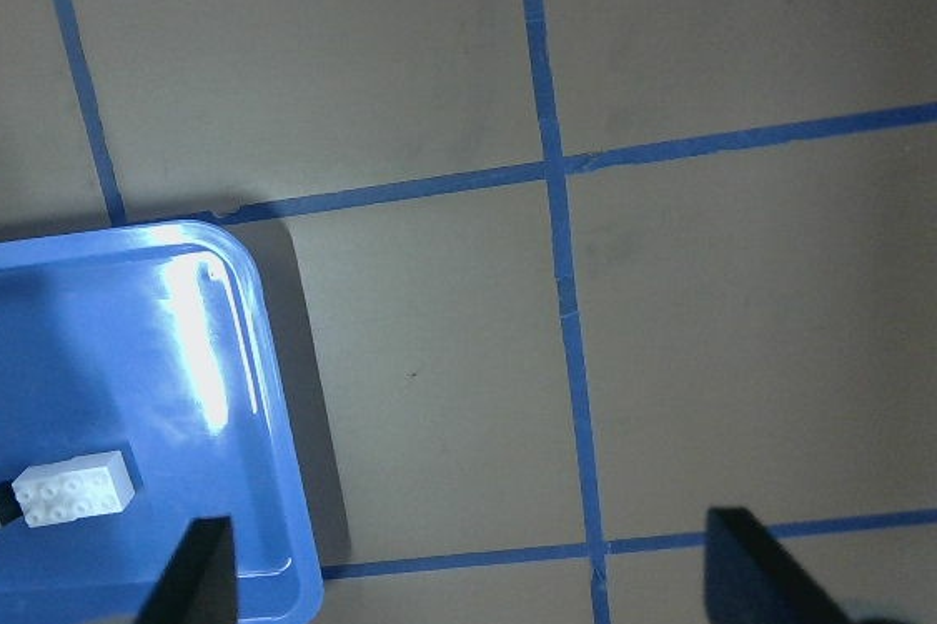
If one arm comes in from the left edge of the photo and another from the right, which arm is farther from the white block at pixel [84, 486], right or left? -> right
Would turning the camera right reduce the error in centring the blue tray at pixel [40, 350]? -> no
